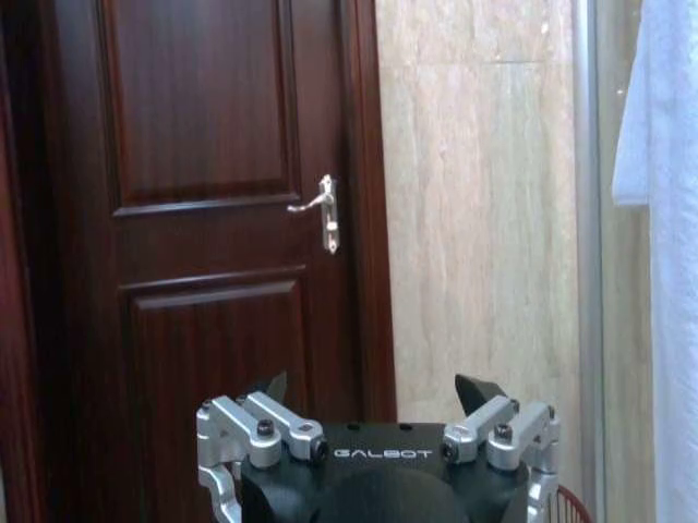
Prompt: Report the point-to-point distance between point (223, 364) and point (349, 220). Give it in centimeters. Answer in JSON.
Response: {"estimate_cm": 41.4}

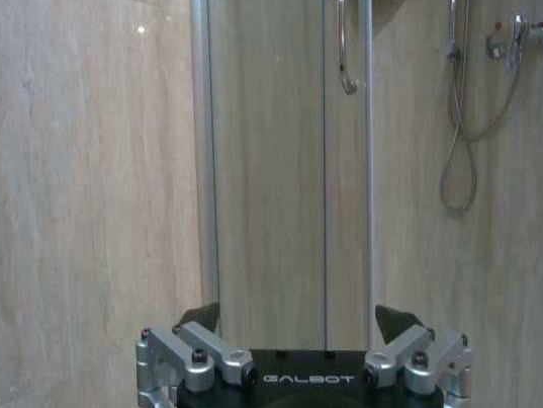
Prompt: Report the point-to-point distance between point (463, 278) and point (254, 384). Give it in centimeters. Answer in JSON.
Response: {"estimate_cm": 128.8}

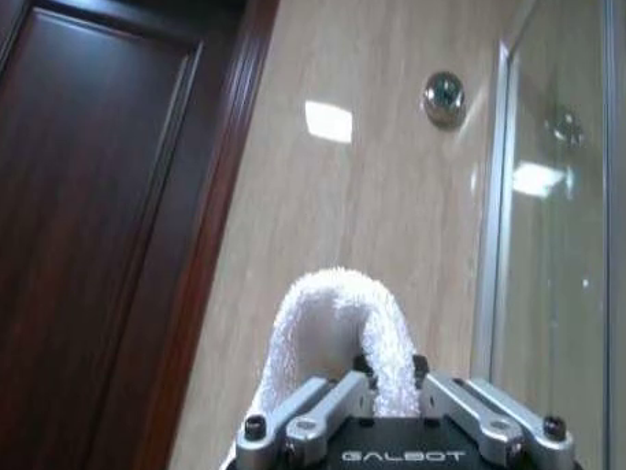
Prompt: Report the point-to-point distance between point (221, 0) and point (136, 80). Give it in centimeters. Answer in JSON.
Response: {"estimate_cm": 25.1}

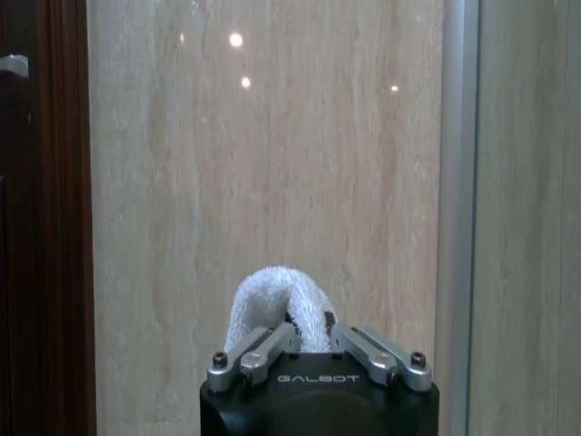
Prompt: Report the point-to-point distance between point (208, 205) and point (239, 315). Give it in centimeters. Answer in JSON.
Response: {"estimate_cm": 24.7}

